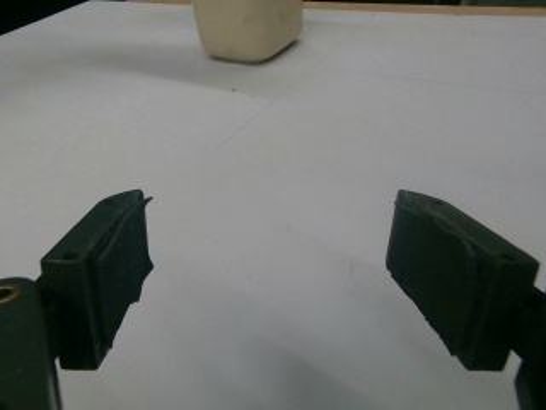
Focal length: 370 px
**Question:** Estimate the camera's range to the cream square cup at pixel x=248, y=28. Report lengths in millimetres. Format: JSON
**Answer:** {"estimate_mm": 305}

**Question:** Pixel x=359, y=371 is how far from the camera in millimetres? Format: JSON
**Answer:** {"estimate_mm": 129}

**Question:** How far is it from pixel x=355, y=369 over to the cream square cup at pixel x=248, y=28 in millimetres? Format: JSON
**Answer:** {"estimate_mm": 272}

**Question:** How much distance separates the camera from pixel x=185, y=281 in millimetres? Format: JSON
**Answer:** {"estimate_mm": 162}

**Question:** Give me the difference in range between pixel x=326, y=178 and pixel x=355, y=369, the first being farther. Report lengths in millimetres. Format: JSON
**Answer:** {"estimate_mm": 77}

